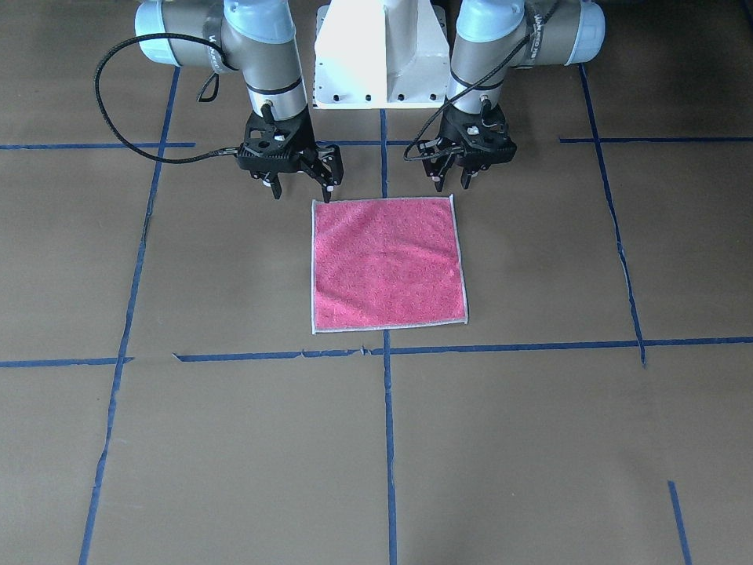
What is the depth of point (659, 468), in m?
0.780
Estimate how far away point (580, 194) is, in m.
0.968
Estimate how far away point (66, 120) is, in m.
0.986
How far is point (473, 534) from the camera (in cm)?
73.1
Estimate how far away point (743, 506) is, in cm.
76.2
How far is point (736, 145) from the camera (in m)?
1.027
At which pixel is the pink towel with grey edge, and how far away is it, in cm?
(379, 263), 88.8 cm
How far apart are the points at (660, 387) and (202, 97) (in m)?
0.941
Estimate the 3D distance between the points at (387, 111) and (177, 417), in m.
0.643
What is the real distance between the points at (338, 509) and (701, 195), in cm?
81.1
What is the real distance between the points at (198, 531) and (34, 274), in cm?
49.0
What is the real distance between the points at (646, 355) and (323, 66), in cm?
79.1
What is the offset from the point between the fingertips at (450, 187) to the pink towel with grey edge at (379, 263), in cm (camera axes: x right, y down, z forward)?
-11.9, 13.0, -3.7
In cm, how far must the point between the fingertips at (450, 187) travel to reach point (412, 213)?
7.7
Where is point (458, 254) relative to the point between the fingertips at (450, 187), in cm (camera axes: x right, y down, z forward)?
1.2, 11.5, -1.7
